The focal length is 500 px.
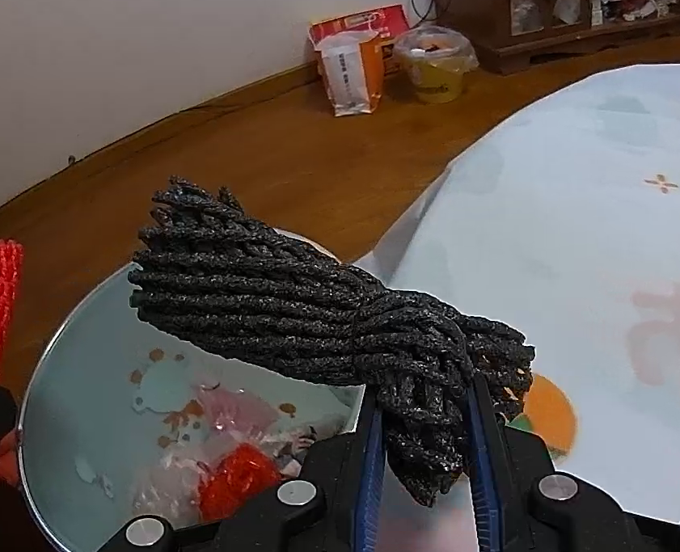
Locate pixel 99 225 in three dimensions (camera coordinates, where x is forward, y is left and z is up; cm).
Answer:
(157.8, 83.7, 16.7)

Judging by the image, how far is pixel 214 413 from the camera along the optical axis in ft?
1.251

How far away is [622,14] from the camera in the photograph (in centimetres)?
161.6

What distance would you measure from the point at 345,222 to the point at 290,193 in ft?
0.765

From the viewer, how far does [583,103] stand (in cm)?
31.3

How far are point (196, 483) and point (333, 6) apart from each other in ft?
6.202

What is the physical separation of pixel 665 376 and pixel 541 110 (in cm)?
21.9

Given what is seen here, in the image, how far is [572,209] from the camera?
0.797ft

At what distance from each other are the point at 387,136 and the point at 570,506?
4.964 ft

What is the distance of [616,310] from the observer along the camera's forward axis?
0.196 metres

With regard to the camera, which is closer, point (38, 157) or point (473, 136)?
point (473, 136)

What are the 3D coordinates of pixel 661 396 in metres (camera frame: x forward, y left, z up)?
(0.164, -0.125, -0.049)

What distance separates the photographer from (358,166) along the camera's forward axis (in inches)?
56.45

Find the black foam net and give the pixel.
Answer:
(337, 325)

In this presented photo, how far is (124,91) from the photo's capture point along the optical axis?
1.746m

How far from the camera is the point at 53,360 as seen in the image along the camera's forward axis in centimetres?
28.6

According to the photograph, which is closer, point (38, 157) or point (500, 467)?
point (500, 467)

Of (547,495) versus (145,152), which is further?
(145,152)
